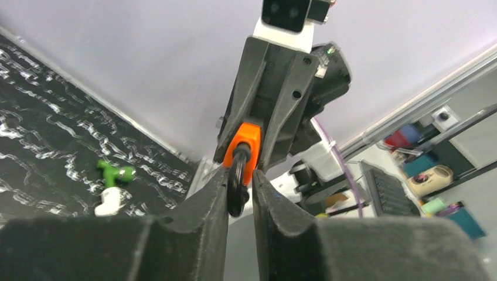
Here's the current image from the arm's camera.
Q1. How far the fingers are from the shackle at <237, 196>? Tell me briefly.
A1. About 3 cm from the shackle at <237, 196>.

